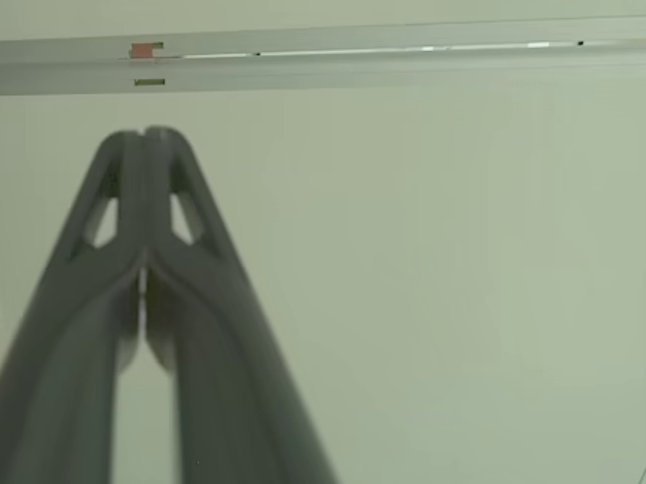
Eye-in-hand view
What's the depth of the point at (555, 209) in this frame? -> About 83.1 centimetres.
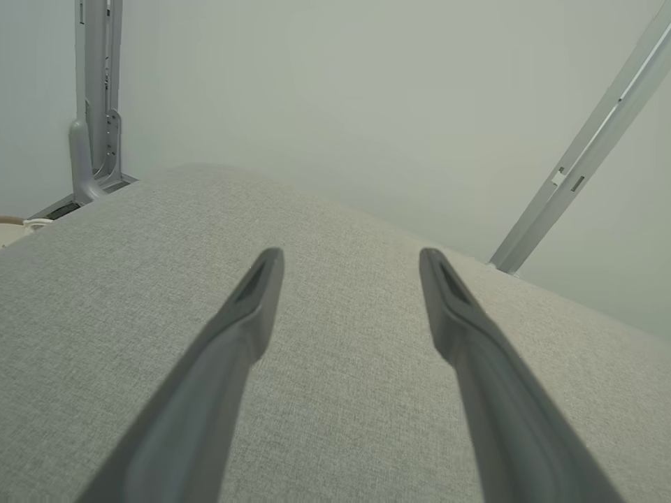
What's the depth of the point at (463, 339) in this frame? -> About 7.6 centimetres.
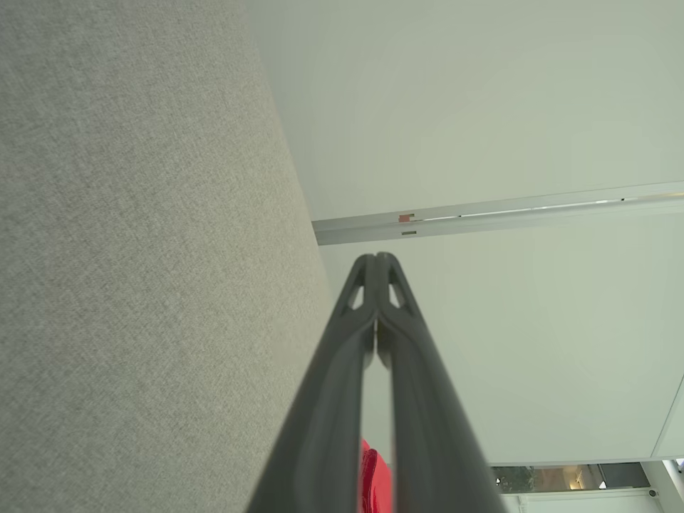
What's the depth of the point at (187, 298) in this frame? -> About 22.7 centimetres.
